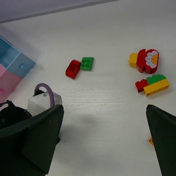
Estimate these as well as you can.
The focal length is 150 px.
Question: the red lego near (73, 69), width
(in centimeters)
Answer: 3.8

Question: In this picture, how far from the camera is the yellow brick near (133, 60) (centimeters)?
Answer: 41.0

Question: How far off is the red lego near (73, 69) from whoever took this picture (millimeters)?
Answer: 464

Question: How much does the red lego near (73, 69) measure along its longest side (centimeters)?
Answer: 6.1

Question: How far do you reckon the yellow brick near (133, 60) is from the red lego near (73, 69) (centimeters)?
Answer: 18.9

